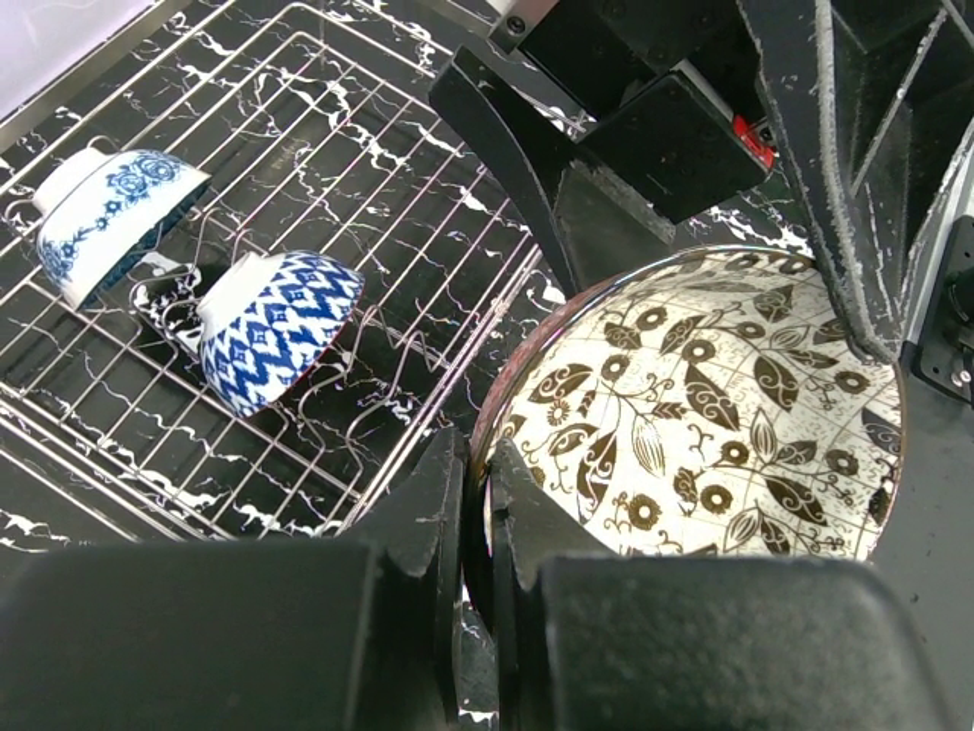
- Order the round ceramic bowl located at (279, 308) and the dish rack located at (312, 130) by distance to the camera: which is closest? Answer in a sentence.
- Looking at the round ceramic bowl located at (279, 308) and the dish rack located at (312, 130), the camera sits closer to the round ceramic bowl.
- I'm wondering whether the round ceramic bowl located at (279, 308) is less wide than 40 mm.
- no
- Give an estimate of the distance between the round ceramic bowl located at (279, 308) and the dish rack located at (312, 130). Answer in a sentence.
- The estimated distance from the dish rack located at (312, 130) to the round ceramic bowl located at (279, 308) is 260 mm.
